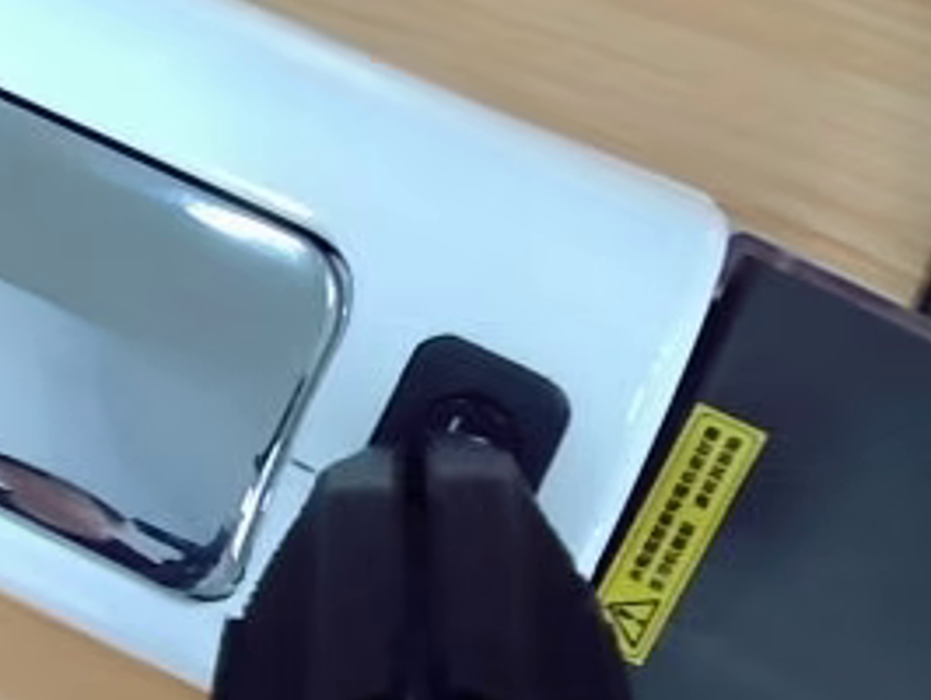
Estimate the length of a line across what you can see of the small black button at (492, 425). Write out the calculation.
True span ≈ 2.1 cm
Endpoints: (398, 383), (554, 453)
Apparent span = √((554 − 398)² + (453 − 383)²) = 171 px
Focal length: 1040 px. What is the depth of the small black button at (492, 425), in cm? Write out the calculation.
Depth = focal length × true span / apparent span = 1040 × 2.1 / 171 = 12.8 cm
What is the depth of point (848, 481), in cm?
16.7
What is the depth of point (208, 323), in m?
0.13
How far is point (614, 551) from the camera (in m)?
0.18
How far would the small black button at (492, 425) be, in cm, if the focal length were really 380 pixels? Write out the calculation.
Depth = focal length × true span / apparent span = 380 × 2.1 / 171 = 4.7 cm
